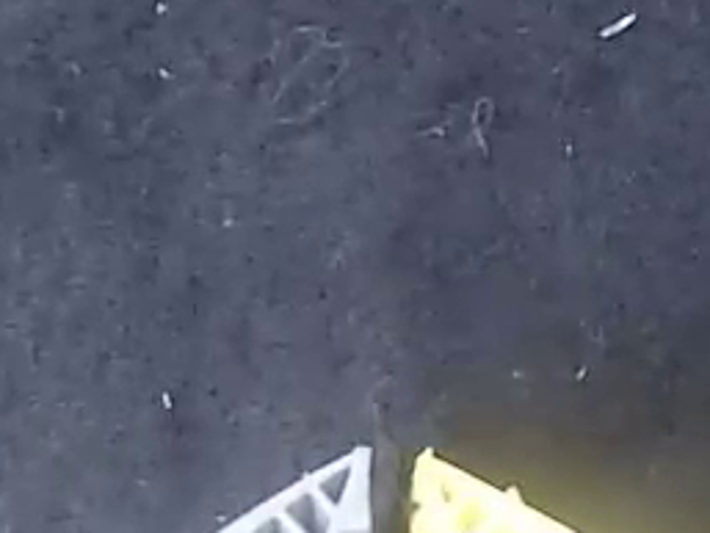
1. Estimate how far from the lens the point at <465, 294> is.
14 cm
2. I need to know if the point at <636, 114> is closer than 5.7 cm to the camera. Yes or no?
no
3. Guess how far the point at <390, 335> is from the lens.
14 cm
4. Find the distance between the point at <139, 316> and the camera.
15 cm
